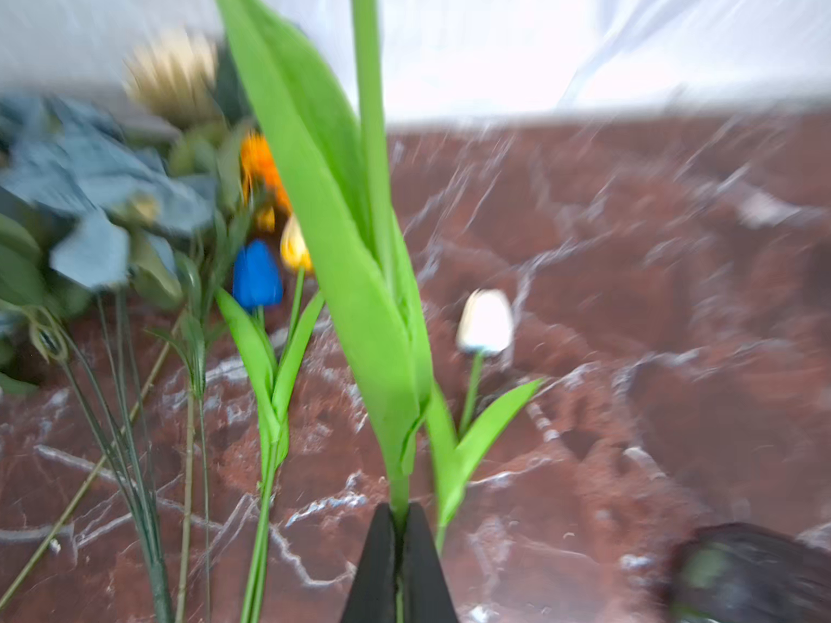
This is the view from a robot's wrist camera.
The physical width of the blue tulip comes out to 3.1 cm.
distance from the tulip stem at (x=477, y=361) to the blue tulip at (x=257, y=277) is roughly 17.1 cm
